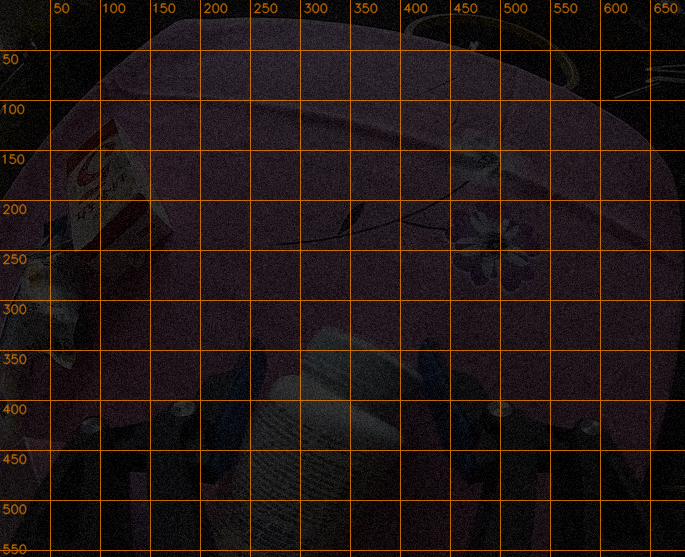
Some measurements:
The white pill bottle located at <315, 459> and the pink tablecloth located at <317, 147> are 0.160 m apart.
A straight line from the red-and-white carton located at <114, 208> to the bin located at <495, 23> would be 0.525 m long.
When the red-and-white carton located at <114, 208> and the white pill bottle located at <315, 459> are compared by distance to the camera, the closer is the white pill bottle.
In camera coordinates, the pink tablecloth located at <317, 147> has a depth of 0.178 m.
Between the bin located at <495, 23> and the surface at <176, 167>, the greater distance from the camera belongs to the bin located at <495, 23>.
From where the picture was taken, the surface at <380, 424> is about 0.086 m away.
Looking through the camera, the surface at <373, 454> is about 0.081 m away.
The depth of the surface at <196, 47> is 0.269 m.
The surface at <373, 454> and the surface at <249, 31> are 0.383 m apart.
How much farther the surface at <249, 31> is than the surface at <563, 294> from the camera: 0.142 m.
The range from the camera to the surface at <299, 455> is 0.078 m.
